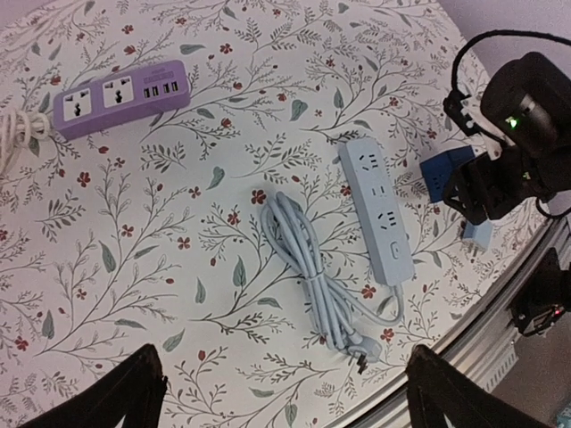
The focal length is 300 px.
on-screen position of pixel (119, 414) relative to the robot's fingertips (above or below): below
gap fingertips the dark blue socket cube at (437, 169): 34.7 cm
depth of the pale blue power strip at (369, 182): 33.4 cm
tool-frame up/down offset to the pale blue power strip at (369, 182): 2.5 cm down
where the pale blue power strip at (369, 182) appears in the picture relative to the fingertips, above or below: above
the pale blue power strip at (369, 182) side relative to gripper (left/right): right
